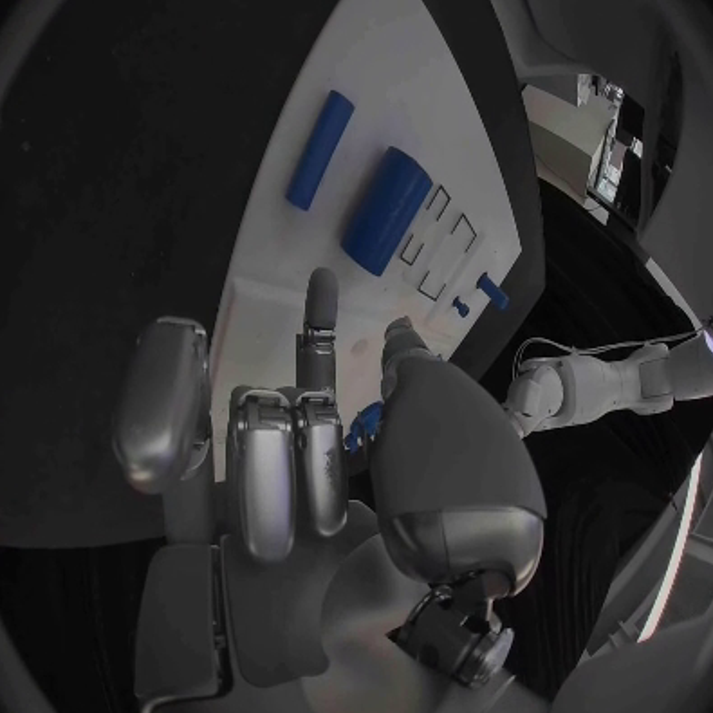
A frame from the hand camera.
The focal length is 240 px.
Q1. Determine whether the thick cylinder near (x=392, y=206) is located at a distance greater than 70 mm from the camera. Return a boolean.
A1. True

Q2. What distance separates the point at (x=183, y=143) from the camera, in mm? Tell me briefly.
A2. Roughly 78 mm from the viewpoint.

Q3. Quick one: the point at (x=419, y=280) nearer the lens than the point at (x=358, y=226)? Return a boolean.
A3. False

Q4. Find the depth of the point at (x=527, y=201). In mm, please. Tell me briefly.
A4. I'd estimate 270 mm.

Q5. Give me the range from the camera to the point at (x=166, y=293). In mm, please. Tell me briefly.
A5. Its depth is about 112 mm.

